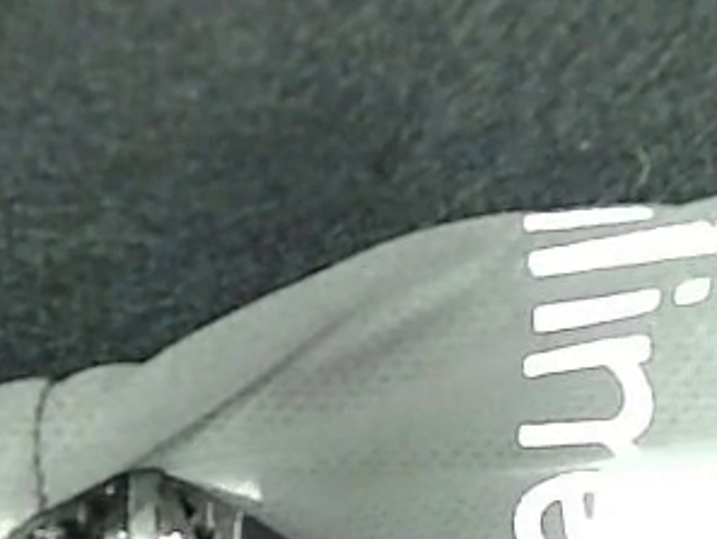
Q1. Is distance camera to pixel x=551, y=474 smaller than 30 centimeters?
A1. Yes

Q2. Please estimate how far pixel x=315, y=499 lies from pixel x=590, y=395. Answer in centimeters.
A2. 3.5 centimeters

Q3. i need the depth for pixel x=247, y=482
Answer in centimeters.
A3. 13.0 centimeters

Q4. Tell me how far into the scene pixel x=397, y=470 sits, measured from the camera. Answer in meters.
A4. 0.133 meters

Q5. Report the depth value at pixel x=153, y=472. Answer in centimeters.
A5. 12.9 centimeters

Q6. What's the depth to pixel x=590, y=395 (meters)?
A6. 0.133 meters

